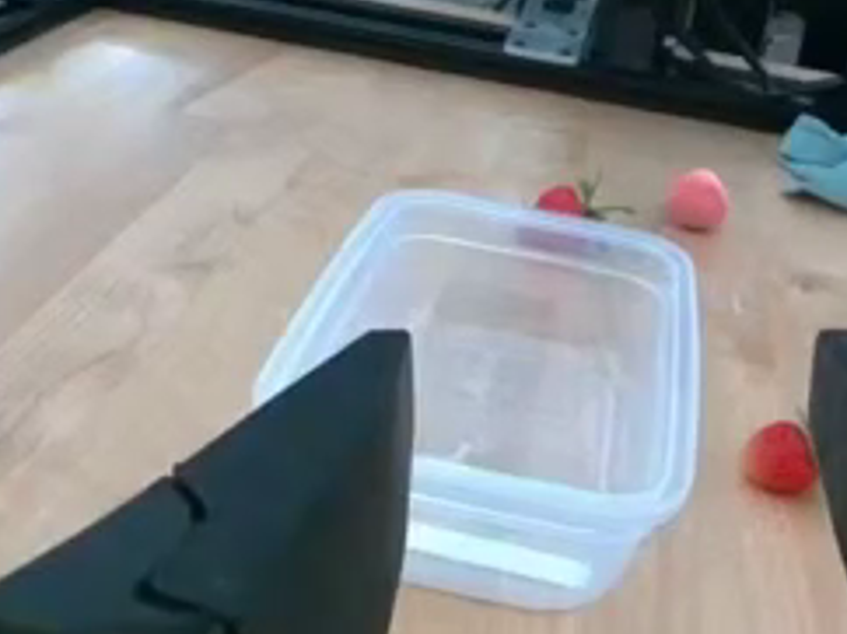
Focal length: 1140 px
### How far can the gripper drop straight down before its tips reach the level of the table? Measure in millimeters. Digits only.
178

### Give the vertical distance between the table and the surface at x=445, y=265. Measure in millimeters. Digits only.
24

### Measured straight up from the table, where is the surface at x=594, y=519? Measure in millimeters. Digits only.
47

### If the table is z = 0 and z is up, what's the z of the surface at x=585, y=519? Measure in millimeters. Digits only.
46

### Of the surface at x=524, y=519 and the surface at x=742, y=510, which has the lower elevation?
surface at x=742, y=510

